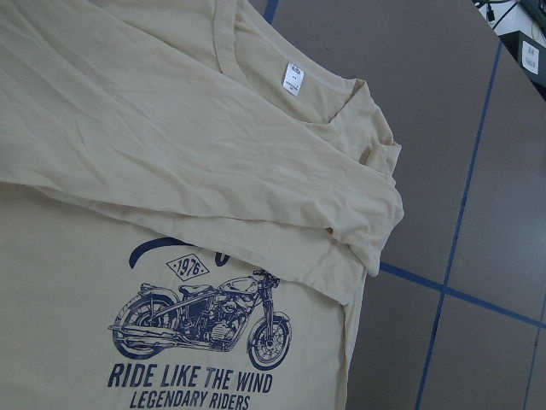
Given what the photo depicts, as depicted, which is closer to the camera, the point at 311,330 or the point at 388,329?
the point at 311,330

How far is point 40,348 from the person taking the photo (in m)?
0.258

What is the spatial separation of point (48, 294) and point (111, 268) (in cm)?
4.2

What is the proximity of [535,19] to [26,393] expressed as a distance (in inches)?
46.01

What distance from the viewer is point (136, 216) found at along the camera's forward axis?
11.41 inches

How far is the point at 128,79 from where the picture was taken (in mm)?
281

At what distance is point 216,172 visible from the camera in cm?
32.7

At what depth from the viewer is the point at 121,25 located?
0.277m

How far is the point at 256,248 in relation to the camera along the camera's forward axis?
35.3 centimetres

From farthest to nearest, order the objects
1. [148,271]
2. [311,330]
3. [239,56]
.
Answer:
[311,330]
[239,56]
[148,271]

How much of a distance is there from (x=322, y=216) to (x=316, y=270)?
0.055 metres

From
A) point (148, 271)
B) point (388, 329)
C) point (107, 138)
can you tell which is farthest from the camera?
point (388, 329)

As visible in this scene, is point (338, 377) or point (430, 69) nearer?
point (338, 377)

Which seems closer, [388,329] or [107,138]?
[107,138]

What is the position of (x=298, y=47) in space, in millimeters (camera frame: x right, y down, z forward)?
(24, -152, 377)

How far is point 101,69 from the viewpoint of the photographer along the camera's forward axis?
270 mm

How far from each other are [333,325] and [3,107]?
1.139ft

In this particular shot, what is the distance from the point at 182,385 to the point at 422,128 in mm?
407

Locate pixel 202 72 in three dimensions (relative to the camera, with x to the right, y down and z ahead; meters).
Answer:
(-0.056, -0.107, 0.315)

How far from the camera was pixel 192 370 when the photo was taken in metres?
0.327

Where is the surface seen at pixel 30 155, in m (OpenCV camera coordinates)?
(-0.149, -0.032, 0.242)

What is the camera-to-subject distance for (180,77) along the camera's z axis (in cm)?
30.5

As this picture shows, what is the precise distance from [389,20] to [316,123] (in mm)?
170
